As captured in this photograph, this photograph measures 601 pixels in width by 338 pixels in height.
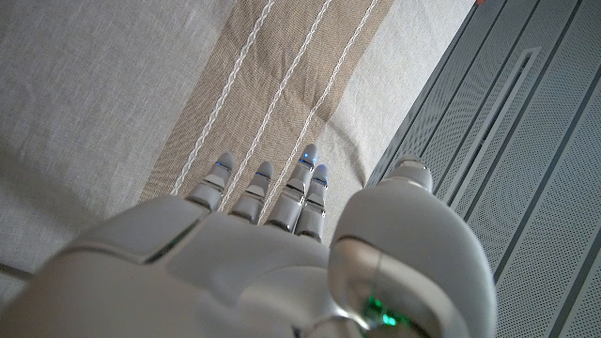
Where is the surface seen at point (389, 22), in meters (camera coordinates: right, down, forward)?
(0.252, -0.424, 0.621)

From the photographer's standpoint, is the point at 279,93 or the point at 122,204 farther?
the point at 279,93

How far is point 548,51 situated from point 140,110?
73.92 inches

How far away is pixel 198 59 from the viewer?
42.4 cm

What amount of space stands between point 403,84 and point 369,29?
0.214 meters

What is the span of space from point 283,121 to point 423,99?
1.465 m

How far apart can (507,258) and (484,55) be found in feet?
4.041

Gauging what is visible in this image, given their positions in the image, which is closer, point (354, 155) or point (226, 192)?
point (226, 192)

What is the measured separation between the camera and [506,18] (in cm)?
140.4

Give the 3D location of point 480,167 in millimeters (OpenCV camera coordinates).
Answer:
(939, -44, 1117)

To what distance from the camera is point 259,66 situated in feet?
1.584

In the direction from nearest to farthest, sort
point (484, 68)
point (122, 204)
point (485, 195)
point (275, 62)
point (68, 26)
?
point (68, 26), point (122, 204), point (275, 62), point (485, 195), point (484, 68)

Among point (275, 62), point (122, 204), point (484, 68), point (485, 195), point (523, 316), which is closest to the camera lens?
point (122, 204)

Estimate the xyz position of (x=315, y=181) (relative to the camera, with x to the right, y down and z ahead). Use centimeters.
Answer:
(0.8, 0.4, 15.6)

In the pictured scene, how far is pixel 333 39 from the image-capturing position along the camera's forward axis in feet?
1.803

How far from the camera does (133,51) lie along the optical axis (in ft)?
1.224

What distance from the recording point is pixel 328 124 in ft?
1.994

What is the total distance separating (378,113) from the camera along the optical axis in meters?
0.693

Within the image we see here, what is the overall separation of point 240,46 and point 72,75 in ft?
0.943

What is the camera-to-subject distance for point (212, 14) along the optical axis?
41.7cm

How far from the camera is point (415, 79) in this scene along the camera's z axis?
735mm

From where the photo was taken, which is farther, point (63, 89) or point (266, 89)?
point (266, 89)

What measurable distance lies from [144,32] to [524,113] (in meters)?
1.597
